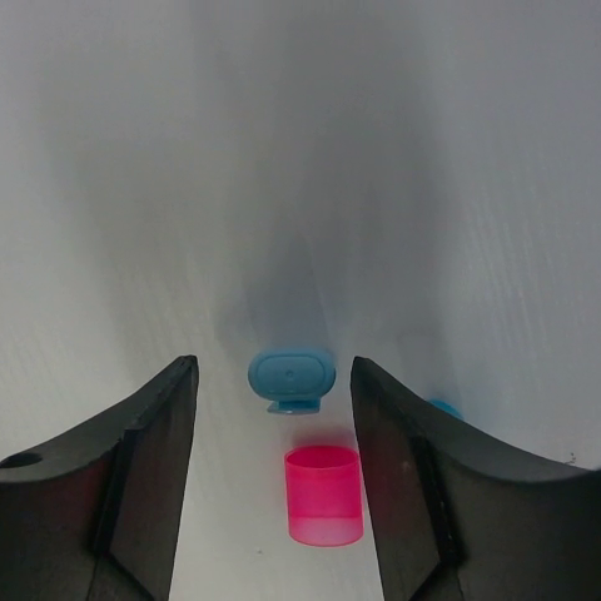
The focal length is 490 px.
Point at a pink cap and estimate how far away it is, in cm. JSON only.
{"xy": [322, 475], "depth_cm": 16.3}
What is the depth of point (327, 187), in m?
0.151
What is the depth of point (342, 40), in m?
0.140
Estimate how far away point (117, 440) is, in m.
0.085
